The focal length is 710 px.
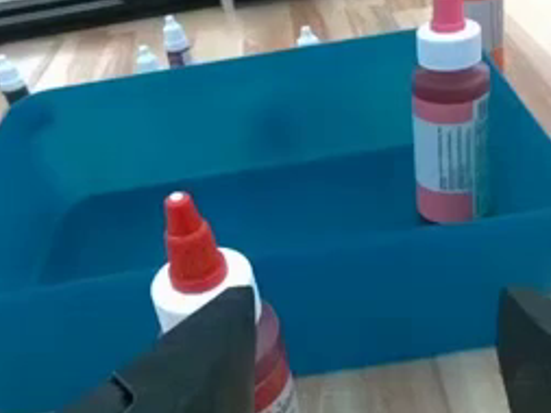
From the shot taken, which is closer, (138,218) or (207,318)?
(207,318)

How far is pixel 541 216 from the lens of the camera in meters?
0.237

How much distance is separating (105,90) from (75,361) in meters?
0.176

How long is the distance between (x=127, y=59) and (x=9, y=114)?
10.37 inches

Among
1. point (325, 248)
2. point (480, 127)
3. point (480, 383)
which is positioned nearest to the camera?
point (325, 248)

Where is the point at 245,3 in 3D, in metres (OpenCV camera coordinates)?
(-0.030, -0.204, 0.709)

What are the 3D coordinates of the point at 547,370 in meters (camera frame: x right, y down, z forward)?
(0.034, 0.020, 0.087)

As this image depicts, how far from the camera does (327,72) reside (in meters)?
0.393

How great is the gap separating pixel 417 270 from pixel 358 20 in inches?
16.23

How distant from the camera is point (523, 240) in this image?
243 mm

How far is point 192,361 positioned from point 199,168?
0.350 meters

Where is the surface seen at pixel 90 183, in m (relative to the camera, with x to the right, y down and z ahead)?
(-0.110, -0.014, 0.429)

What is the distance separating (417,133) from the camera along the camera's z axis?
13.00 inches

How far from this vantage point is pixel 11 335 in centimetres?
26.4

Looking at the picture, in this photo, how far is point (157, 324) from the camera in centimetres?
26.2

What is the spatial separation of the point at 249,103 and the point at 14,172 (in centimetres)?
13.1

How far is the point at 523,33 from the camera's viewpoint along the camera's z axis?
0.529 meters

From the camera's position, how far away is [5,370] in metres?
0.277

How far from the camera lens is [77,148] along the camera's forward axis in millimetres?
419

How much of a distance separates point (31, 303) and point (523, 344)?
199 millimetres

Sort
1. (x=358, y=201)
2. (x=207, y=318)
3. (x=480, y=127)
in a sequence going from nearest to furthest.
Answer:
(x=207, y=318) → (x=480, y=127) → (x=358, y=201)

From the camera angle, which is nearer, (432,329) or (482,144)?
(432,329)
